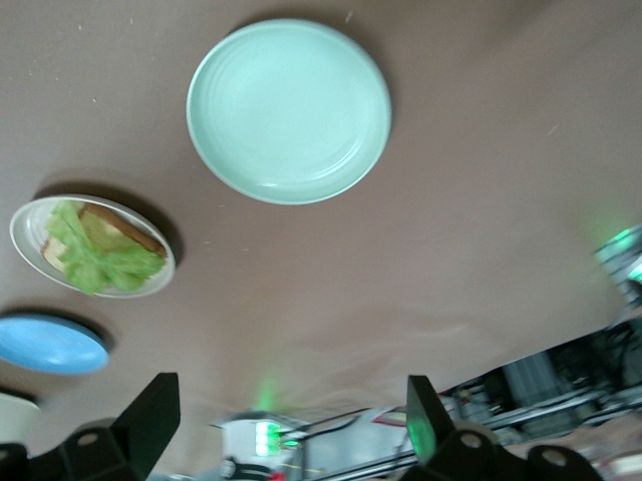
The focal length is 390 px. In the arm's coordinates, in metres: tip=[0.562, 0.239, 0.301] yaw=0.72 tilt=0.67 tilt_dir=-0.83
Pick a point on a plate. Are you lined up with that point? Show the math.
Plate: pixel (288, 100)
Spot straight below the gripper: (304, 84)
Gap right in the image ≈ -0.017 m
Gap up in the image ≈ -0.016 m
Image right, in the arm's axes = (cos(yaw), sin(yaw)) = (cos(0.72), sin(0.72)) = (0.752, 0.659)
Image up, in the arm's axes = (-sin(yaw), cos(yaw)) = (-0.659, 0.752)
Move = gap right × image right + gap up × image up = -0.017 × (0.752, 0.659) + (-0.016) × (-0.659, 0.752) = (-0.002, -0.023) m
New position = tip + move = (0.562, 0.239) + (-0.002, -0.023) = (0.560, 0.216) m
Length of the move = √((-0.002)² + (-0.023)²) = 0.023 m
Lined up (within 0.02 m)? 0.023 ≥ 0.02, so no
